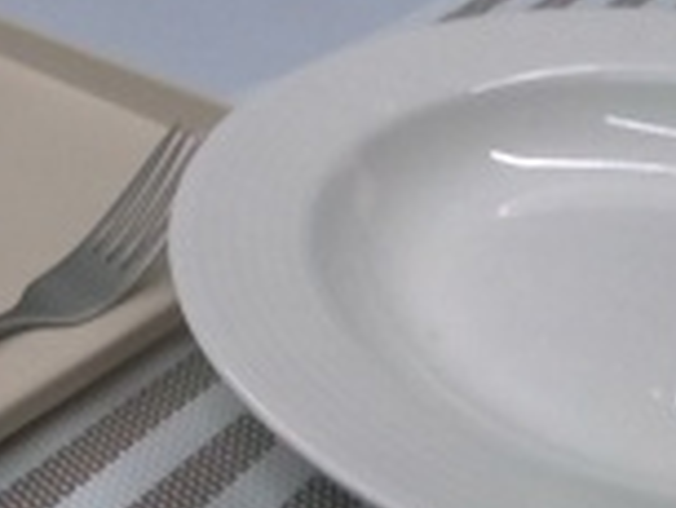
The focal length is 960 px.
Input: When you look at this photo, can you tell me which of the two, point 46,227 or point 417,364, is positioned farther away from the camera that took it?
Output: My answer is point 46,227.
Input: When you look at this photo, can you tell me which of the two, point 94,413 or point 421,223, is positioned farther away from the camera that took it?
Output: My answer is point 421,223.
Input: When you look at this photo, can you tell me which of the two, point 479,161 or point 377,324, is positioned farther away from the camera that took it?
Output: My answer is point 479,161.
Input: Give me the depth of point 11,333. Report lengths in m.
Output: About 0.227 meters from the camera.
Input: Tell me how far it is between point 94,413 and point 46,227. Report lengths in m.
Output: I'd say 0.076 meters.
